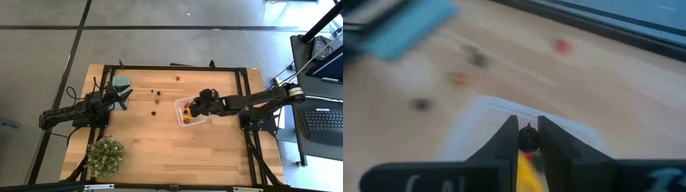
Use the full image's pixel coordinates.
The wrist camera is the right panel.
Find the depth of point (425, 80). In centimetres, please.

37.2 centimetres

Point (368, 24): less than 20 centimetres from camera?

no

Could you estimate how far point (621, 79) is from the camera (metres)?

0.307 metres

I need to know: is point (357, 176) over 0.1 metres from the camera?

yes

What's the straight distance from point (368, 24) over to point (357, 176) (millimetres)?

416 millimetres

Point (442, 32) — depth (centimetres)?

44.5 centimetres

